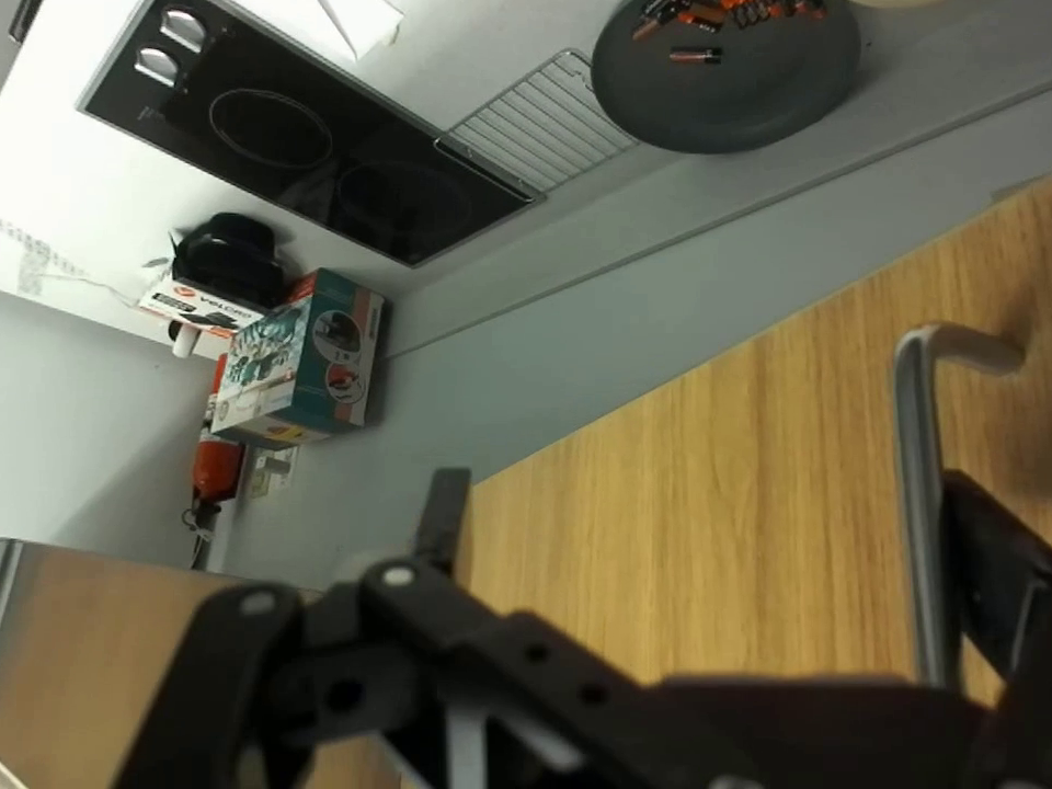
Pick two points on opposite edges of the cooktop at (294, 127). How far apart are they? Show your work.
Physical size: about 49.1 cm
Opposite edges: (121, 40), (491, 226)
Apparent size = sqrt((491 - 121)^2 + (226 - 40)^2) = 414 px
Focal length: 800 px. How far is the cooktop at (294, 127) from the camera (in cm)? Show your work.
Distance from the camera = focal length * physical size / apparent size = 800 * 49.1 / 414 = 94.9 cm
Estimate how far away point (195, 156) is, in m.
1.035
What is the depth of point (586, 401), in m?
1.010
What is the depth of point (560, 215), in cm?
110.3
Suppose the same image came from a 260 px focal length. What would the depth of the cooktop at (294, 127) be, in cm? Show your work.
Distance from the camera = focal length * physical size / apparent size = 260 * 49.1 / 414 = 30.8 cm
